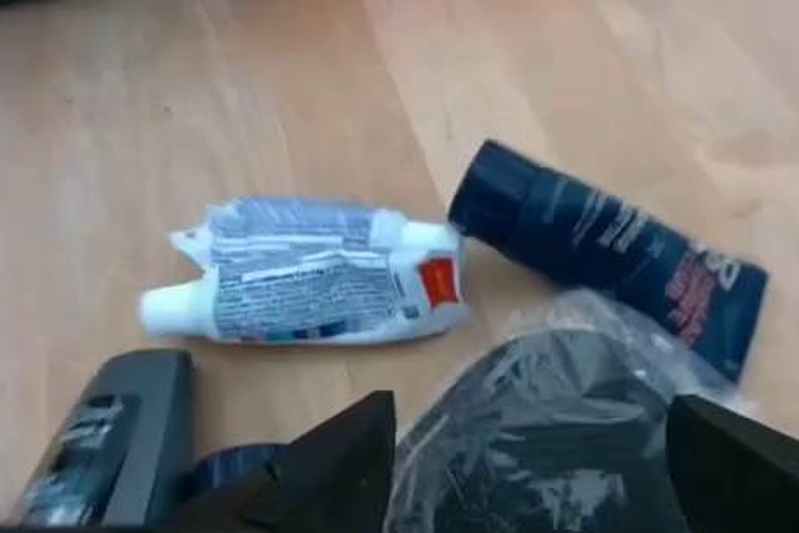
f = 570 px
Distance and direction, both horizontal and vertical, from the gripper's aim to the dark blue tube at column 557, row 225? Round it. 1 in right and 1 in up
What is the current distance between the fingertips and the round cap at column 498, row 180? Round it. About 3 in
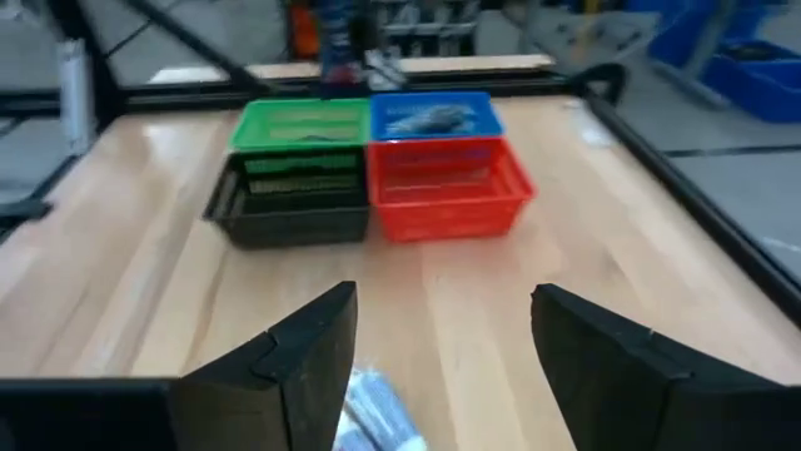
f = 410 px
Distance and direction, both horizontal and vertical, from the gripper's aim to the blue tray at column 393, row 107? Round it. 1 in left and 1 in up
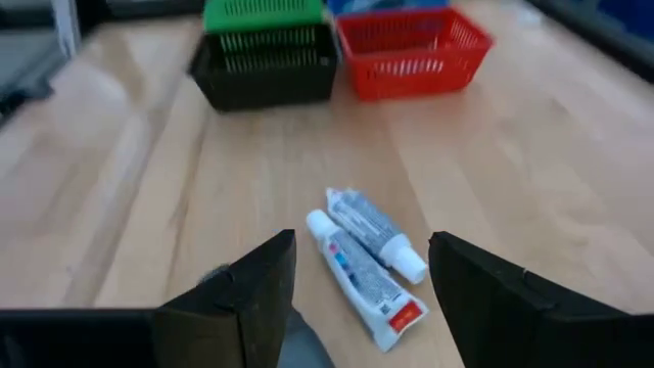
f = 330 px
Distance and direction, both horizontal and vertical, from the gripper's aim to the white tube at column 391, row 310? Round it. 1 in right and 3 in down
